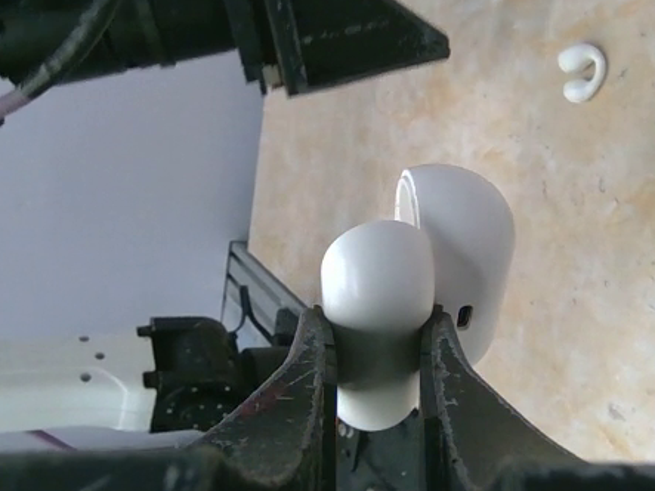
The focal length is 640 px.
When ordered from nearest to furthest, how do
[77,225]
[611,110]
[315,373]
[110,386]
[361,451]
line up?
[361,451]
[315,373]
[611,110]
[110,386]
[77,225]

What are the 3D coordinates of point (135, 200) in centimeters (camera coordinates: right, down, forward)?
(-22.4, -5.4, 78.9)

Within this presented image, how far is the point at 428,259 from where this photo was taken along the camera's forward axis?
12.6 centimetres

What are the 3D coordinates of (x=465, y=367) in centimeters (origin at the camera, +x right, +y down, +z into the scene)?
(2.3, 2.0, 10.6)

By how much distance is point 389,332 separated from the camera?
124 mm

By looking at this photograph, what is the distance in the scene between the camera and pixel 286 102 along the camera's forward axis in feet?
2.251

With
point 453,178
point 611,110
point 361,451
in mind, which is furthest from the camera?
point 611,110

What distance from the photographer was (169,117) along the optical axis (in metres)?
0.776

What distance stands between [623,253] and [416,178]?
184 millimetres

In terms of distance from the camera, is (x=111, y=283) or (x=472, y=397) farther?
(x=111, y=283)

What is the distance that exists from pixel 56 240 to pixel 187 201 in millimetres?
150

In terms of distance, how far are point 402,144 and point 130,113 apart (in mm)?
411

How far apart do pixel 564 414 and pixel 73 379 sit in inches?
13.16

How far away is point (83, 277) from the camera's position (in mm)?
792

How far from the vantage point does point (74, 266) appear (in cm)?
78.4

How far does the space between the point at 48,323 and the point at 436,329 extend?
0.755 meters

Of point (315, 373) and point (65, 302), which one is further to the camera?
point (65, 302)

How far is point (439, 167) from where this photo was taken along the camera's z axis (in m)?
0.142

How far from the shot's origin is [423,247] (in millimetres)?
126

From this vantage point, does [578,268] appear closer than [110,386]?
Yes

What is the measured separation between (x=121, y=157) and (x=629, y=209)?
622mm

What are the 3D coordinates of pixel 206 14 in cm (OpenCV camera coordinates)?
(-5.4, -10.6, 29.8)

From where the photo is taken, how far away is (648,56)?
27.0 cm
